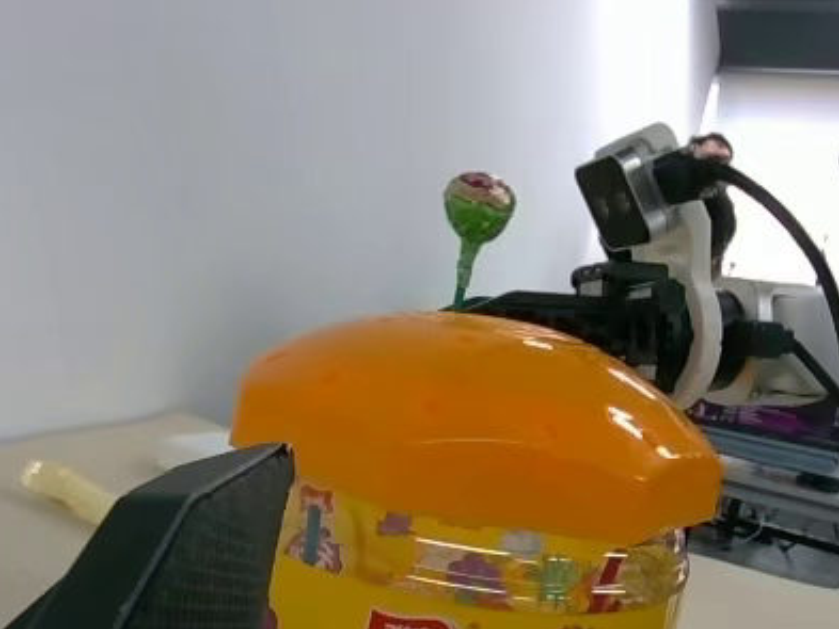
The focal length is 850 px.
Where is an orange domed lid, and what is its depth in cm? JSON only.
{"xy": [460, 418], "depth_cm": 15.8}
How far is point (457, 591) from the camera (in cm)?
15.8
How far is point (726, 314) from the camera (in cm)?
36.4
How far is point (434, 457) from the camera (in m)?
0.155
